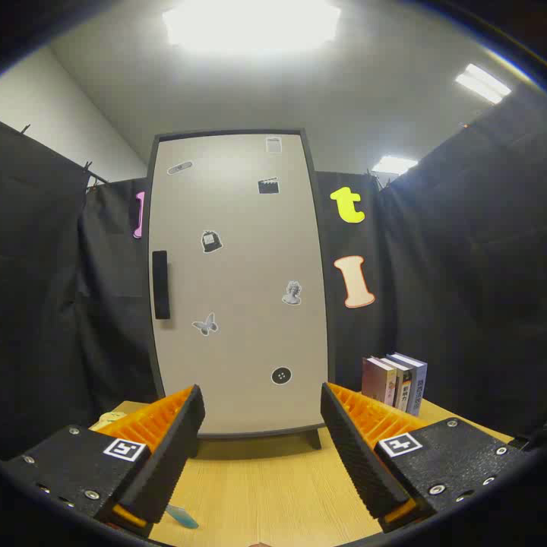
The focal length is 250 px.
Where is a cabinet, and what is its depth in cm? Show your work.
Location: (238, 289)
Edges: (150, 291), (323, 282)
Span in pixels = sqrt((323 - 150)**2 + (291 - 282)**2) = 173 px
Real span ~ 31.8 cm
Depth = focal length * real span / span in pixels = 250 * 31.8 / 173 = 46.0 cm
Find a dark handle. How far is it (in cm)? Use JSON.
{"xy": [160, 284], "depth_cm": 41.2}
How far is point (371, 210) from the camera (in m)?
1.249
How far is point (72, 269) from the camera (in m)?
1.026
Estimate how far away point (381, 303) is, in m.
1.156
